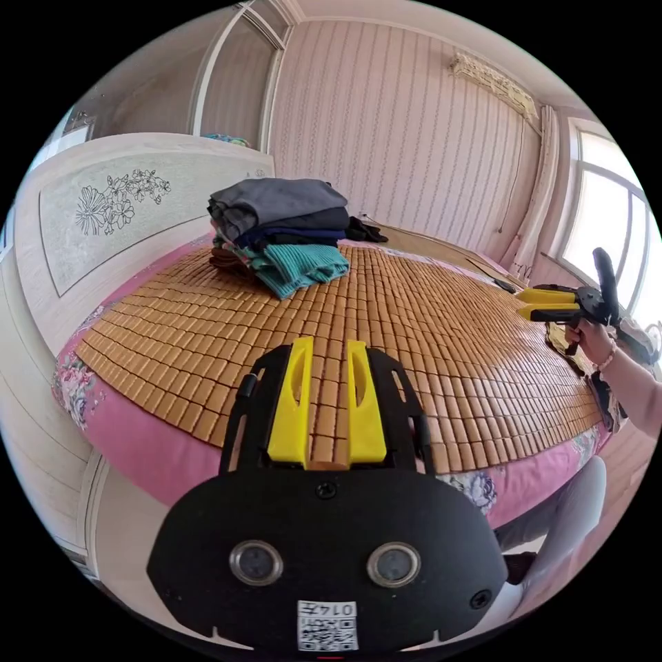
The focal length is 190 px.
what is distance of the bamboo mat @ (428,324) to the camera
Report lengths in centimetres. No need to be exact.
41 cm from the camera.

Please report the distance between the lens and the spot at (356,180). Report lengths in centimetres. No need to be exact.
It's about 137 cm away.

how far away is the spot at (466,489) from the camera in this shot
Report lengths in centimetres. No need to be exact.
16 cm, roughly.

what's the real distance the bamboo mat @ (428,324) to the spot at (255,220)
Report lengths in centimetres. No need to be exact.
Roughly 42 cm.

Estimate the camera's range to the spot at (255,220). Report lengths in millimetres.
Maybe 302 mm.

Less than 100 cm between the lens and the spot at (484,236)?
nope

